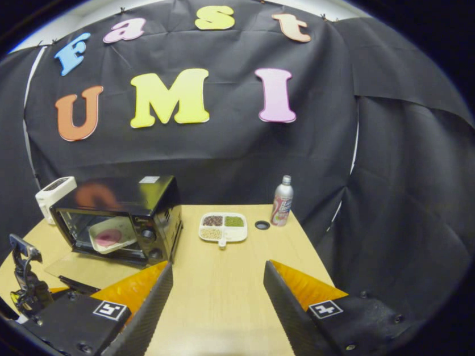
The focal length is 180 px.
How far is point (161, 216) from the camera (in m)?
0.40
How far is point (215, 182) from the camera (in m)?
0.79
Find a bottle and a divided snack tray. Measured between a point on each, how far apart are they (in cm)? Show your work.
Bottle: at (285, 192), depth ≈ 53.9 cm
Divided snack tray: at (220, 232), depth ≈ 56.4 cm
Difference in the image plane ≈ 24.9 cm
Depth difference = 56.4 - 53.9 = 2.5 cm
Straight-line distance = sqrt(difference in the image plane^2 + depth difference^2) = sqrt(24.9^2 + 2.5^2) = 25.0 cm
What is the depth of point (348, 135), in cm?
65.4
